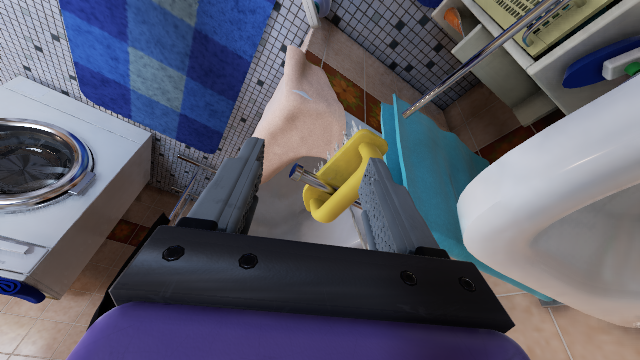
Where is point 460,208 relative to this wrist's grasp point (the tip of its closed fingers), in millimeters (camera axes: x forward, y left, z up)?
(96, -153, -39)

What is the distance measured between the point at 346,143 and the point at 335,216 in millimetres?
95

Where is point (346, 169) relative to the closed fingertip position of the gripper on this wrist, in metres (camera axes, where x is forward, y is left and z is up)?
(0.161, -0.039, 0.005)

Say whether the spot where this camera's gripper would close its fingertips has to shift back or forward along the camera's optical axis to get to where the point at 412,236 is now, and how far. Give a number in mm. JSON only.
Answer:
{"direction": "back", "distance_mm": 60}

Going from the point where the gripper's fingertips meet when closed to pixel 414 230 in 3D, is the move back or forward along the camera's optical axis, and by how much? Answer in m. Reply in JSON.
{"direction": "back", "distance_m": 0.057}

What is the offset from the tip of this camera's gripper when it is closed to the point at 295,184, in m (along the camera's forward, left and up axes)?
(1.282, 0.147, -0.036)

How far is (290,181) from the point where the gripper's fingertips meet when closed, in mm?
1277

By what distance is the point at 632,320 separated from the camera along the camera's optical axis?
1.211 ft

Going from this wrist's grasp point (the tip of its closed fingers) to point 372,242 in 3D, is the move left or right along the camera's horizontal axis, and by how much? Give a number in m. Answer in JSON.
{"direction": "right", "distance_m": 0.030}

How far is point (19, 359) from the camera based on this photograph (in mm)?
1154

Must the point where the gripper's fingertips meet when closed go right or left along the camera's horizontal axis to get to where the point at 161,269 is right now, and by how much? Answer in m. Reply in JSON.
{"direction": "left", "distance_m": 0.032}

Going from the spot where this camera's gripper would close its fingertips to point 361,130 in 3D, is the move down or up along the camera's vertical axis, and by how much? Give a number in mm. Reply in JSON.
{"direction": "up", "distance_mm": 51}

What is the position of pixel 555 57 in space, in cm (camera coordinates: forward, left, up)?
(35.1, -35.4, 18.4)

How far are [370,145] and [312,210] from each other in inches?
4.79

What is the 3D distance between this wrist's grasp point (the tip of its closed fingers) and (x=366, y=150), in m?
0.132

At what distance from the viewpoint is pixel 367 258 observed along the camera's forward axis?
0.220 ft

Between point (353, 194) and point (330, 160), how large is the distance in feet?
0.197

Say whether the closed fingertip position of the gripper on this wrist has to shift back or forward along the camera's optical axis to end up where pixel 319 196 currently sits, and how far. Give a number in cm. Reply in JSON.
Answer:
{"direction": "forward", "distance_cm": 19.5}

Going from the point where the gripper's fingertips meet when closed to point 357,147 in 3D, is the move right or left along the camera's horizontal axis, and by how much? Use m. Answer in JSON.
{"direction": "right", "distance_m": 0.050}

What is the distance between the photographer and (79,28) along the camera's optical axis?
956 millimetres
